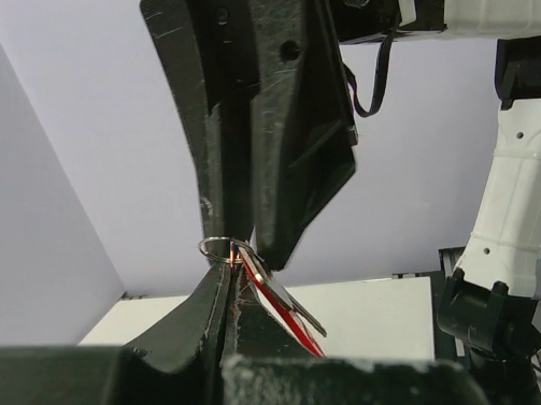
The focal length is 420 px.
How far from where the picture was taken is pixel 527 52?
16.52 inches

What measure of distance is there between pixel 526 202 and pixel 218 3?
14.79 inches

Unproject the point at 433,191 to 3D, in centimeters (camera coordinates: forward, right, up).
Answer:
(73.9, 27.8, 1.7)

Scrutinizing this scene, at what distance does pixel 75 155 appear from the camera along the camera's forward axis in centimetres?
90.3

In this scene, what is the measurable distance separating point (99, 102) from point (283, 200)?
0.783 metres

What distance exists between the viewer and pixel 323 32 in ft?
0.559

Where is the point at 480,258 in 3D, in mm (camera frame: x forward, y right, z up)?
(444, 216, -58)

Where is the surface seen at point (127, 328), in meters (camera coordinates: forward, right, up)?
(0.869, -0.304, -0.268)

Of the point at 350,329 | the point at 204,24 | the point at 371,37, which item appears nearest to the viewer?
the point at 204,24

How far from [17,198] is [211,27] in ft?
2.565

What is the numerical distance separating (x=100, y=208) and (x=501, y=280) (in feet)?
2.674

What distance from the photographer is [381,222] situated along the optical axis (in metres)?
0.788

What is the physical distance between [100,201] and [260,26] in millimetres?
871

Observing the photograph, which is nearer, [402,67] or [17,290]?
[402,67]

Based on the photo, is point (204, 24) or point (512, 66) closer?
point (204, 24)

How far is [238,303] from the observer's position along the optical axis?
4.08 inches

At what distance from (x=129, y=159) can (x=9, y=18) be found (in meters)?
0.348

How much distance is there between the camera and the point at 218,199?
0.161m

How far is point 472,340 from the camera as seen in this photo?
44.1 centimetres

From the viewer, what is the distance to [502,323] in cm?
42.4

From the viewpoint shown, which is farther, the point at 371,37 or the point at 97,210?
the point at 97,210

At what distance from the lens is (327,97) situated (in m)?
0.181

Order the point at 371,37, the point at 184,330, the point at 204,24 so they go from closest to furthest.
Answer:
the point at 184,330 < the point at 204,24 < the point at 371,37
